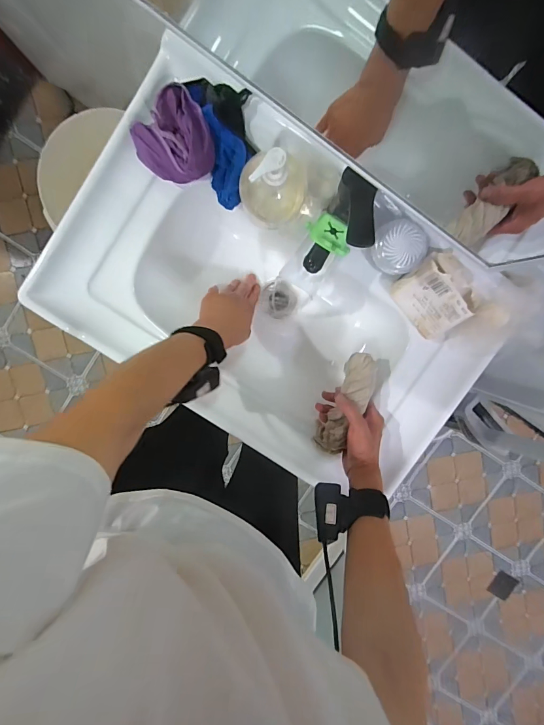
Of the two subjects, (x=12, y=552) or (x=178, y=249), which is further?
(x=178, y=249)

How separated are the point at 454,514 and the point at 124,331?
55.89 inches

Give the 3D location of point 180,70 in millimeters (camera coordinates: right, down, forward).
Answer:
(-117, -372, 478)

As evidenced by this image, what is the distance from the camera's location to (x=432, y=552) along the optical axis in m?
1.437

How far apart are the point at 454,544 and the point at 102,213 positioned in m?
1.607

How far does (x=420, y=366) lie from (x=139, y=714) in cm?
51.3

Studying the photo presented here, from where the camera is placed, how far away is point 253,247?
0.622 m

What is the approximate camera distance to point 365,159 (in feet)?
1.817

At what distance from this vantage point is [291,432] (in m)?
0.565

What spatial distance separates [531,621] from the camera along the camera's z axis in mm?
1507

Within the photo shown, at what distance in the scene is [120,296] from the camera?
0.540m

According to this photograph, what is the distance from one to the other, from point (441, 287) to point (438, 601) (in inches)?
58.30

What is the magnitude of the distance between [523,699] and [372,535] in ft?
6.267

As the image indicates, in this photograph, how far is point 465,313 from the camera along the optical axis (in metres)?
0.500

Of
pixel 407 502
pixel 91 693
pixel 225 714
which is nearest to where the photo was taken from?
pixel 91 693

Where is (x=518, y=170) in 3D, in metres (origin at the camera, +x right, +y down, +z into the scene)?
(0.327, -0.255, 0.499)

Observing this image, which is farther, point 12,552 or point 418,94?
point 418,94

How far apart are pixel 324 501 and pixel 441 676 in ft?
5.295

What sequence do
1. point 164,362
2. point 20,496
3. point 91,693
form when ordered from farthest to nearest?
point 164,362 → point 20,496 → point 91,693

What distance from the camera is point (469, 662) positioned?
59.58 inches

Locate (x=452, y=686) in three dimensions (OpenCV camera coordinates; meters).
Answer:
(0.725, 1.302, 1.505)

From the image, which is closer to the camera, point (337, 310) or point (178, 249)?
point (178, 249)

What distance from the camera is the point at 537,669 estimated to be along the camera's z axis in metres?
1.543
